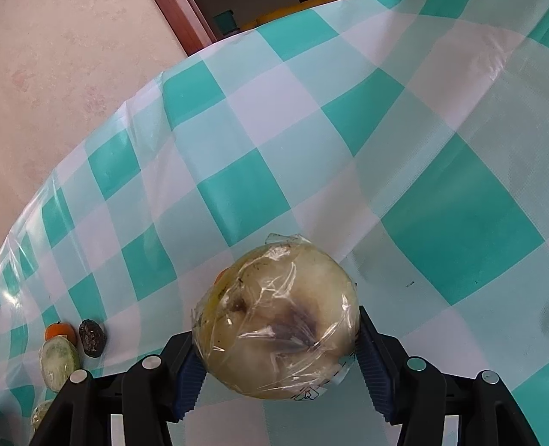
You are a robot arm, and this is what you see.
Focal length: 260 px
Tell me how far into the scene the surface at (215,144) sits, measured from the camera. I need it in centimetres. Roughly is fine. roughly 20 centimetres
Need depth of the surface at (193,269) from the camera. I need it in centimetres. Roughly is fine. roughly 21 centimetres
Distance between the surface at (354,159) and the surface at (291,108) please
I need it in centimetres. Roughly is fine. roughly 7 centimetres
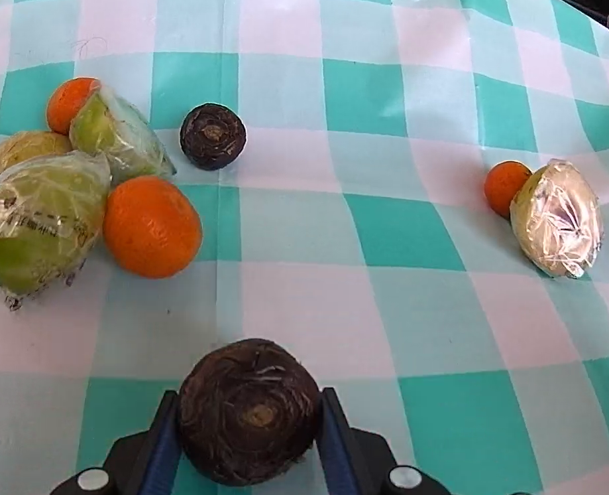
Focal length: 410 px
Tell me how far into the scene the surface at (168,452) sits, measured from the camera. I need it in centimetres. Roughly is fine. roughly 9 centimetres
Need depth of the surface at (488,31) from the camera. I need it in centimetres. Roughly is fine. roughly 27 centimetres
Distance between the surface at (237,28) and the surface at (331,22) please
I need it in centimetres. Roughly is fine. roughly 7 centimetres
